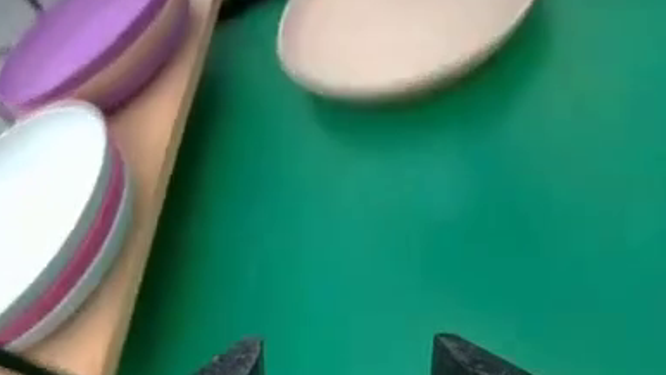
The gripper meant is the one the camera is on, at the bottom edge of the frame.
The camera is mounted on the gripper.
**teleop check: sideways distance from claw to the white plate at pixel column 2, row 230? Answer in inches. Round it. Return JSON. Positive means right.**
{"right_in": -8}

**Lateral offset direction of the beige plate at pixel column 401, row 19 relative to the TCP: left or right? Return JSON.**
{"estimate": "right"}

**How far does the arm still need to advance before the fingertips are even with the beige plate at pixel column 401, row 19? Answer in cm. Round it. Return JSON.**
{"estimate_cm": 36}

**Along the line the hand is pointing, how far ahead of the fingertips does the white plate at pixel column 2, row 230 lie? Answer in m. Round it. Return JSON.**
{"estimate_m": 0.26}

